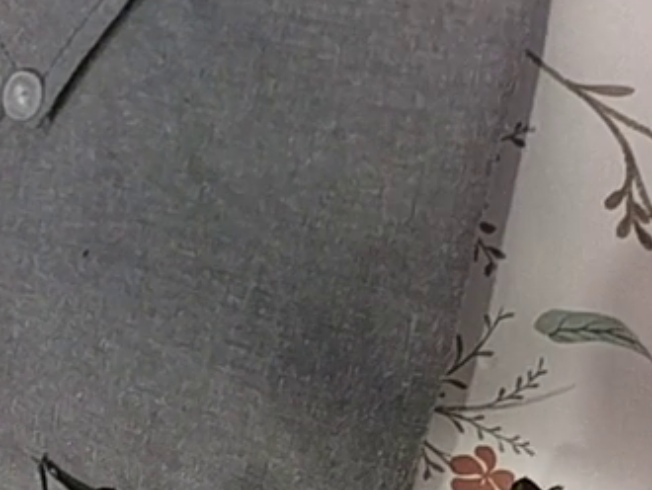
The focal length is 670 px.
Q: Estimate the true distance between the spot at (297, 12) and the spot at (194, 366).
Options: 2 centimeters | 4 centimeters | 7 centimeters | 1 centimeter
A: 7 centimeters
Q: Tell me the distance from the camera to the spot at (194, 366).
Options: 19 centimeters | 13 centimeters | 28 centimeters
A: 13 centimeters
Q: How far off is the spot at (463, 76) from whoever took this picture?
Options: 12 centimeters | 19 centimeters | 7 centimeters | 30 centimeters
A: 12 centimeters
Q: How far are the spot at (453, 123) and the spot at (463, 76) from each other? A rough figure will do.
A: 1 centimeter
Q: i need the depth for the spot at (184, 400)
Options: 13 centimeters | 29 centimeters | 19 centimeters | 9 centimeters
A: 13 centimeters
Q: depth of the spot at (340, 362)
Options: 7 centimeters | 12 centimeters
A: 12 centimeters
